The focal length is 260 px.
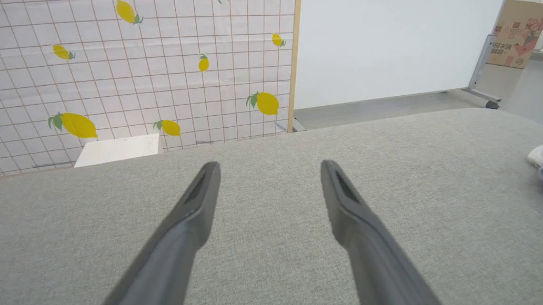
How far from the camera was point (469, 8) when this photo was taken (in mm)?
1200

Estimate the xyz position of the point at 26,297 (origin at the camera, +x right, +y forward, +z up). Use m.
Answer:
(-0.182, 0.174, -0.109)

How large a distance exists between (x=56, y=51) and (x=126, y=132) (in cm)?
28.2

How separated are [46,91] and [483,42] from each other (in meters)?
1.911

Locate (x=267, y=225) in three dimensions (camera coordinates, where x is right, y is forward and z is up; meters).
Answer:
(-0.004, 0.238, -0.068)

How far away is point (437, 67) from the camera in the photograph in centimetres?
132.2

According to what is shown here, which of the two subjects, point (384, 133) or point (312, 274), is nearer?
point (312, 274)

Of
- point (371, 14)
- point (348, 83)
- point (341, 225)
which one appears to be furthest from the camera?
point (348, 83)

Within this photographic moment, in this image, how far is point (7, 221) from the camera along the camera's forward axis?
23.7 centimetres

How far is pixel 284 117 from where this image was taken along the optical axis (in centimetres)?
96.5

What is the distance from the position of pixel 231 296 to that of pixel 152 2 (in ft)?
2.387

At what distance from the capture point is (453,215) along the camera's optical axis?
0.259 m

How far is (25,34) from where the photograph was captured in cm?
57.9

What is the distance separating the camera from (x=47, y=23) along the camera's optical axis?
0.585 metres

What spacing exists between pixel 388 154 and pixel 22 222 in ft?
1.408

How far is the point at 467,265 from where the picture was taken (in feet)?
0.697

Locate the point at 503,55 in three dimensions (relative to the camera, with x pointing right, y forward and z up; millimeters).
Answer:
(2066, 2269, 866)

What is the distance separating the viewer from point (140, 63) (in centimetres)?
70.6

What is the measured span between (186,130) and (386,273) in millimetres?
866

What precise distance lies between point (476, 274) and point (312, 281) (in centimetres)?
13.4

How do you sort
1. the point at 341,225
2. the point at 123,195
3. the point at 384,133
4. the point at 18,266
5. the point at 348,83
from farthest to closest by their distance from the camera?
1. the point at 348,83
2. the point at 384,133
3. the point at 123,195
4. the point at 18,266
5. the point at 341,225

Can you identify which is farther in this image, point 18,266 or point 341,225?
point 18,266

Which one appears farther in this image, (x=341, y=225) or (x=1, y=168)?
(x=1, y=168)
